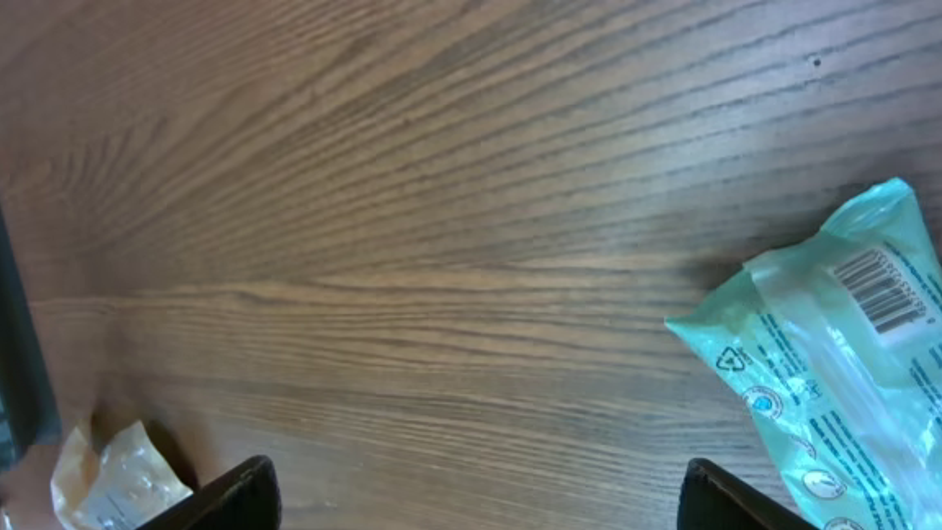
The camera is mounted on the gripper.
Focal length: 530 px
Input: Does the distance from the fingertips to the barcode, in a straight line, come to more than 9 inches? True or false?
Output: false
Input: Does the green packet lie more than 2.6 inches away from the gripper's fingertips in a direct line? True or false?
Output: true
